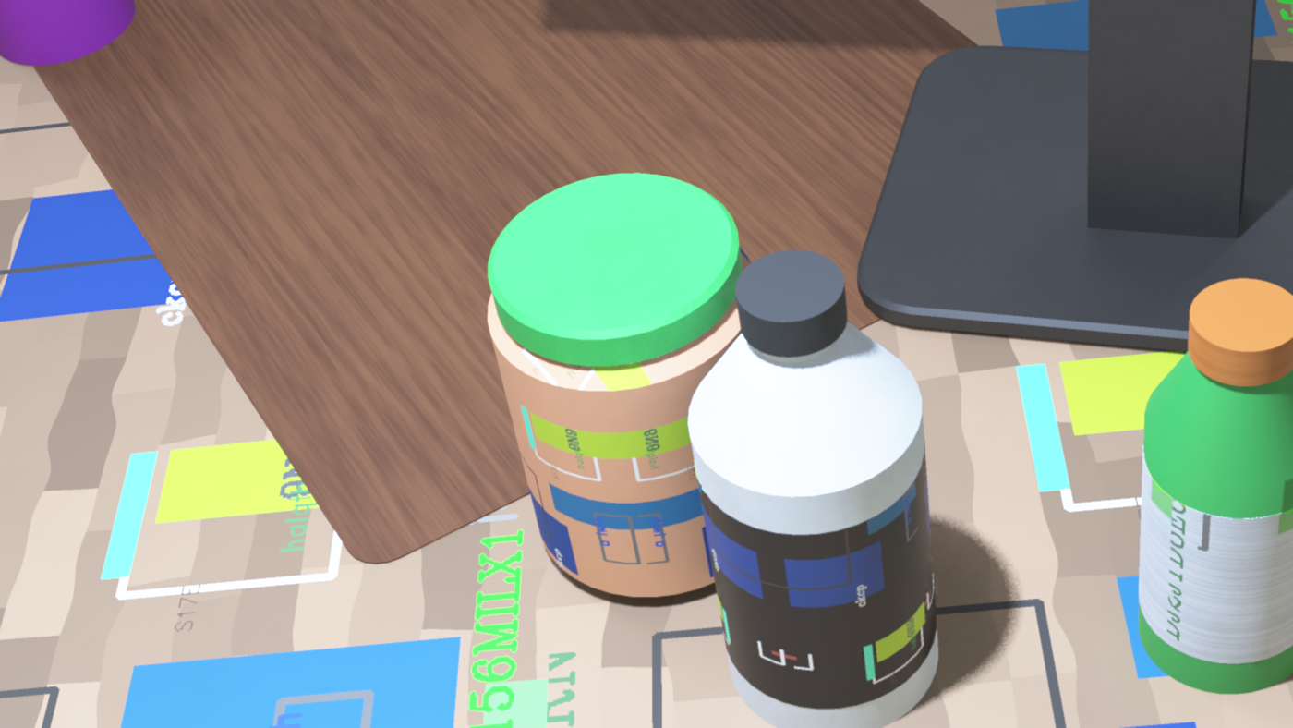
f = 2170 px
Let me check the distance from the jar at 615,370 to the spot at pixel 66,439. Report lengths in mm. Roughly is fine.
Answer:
274 millimeters
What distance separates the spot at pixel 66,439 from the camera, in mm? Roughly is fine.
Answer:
827 millimeters
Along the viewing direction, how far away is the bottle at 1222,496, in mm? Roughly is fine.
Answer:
611 millimeters
